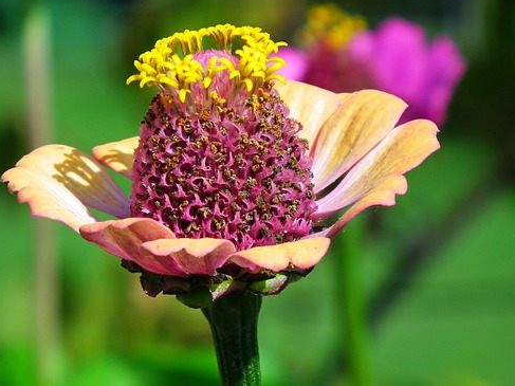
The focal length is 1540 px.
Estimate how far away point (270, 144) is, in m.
0.200
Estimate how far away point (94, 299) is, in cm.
41.0
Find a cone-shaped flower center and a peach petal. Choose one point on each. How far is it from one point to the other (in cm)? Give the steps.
Cone-shaped flower center: pixel (220, 144), depth ≈ 19.7 cm
Peach petal: pixel (65, 186), depth ≈ 20.2 cm
Offset across the image ≈ 2.1 cm
Depth offset = 20.2 - 19.7 = 0.5 cm
Straight-line distance = √(offset across the image² + depth offset²) = √(2.1² + 0.5²) = 2.2 cm
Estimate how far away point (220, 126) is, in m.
0.199
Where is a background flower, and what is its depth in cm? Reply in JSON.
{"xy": [376, 60], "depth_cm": 31.4}
